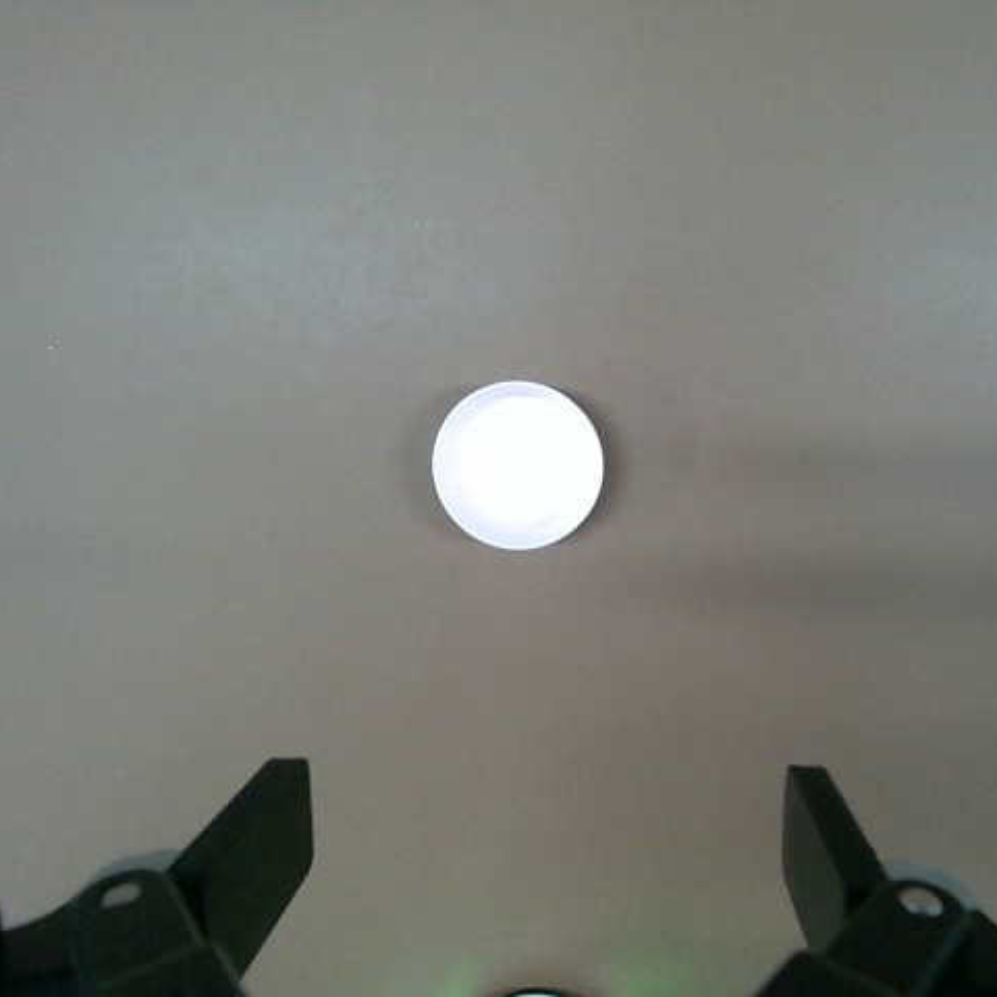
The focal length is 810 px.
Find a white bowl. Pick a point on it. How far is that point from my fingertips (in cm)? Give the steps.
Where the fingertips would meet: at (550, 811), depth: about 16.4 cm
White bowl: at (518, 455), depth: about 60.1 cm
Ahead = object depth - fingertip depth = 60.1 - 16.4 = 43.7 cm
Right of the fingertips: about -5.1 cm
Down from the fingertips: about -10.1 cm
Distance = sqrt(ahead^2 + right^2 + down^2) = sqrt(43.7^2 + (-5.1)^2 + (-10.1)^2) = 45.1 cm
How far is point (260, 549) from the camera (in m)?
0.611
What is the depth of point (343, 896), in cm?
66.0
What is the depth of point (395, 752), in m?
0.639
